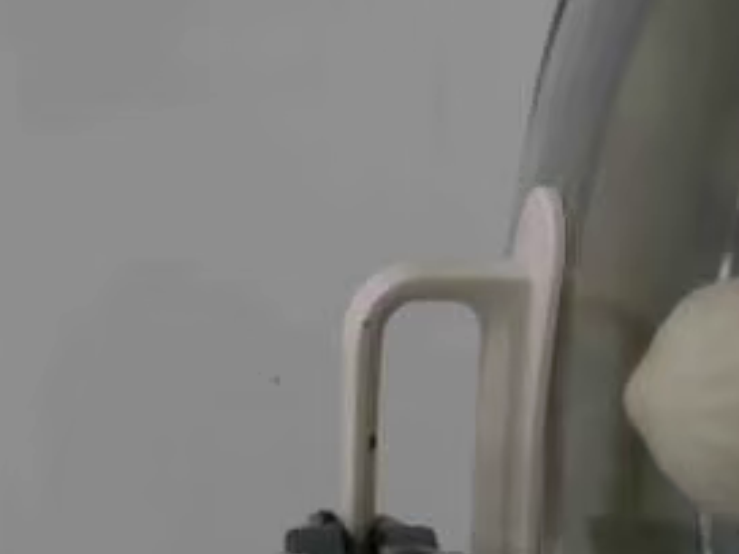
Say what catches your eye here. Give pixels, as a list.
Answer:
- glass lid (645, 123)

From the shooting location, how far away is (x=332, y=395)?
531 millimetres

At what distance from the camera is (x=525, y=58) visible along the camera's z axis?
20.04 inches

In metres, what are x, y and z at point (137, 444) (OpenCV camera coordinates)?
(-0.142, 0.102, 0.532)

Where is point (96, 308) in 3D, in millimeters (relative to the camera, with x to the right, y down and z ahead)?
(-164, 19, 523)

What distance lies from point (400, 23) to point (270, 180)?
113 millimetres

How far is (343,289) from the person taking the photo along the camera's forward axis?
0.52m

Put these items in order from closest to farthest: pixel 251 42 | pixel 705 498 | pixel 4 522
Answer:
pixel 705 498 → pixel 251 42 → pixel 4 522

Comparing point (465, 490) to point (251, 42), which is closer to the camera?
point (251, 42)

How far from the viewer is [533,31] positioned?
507 mm

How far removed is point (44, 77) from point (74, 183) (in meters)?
0.06

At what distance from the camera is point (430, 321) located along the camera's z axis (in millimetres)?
527

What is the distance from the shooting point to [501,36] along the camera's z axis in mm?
507

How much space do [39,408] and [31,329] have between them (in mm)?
49

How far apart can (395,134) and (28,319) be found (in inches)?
9.61

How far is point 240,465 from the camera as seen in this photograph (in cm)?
53.5

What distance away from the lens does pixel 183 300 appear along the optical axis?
20.55 inches

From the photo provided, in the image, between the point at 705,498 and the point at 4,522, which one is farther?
the point at 4,522
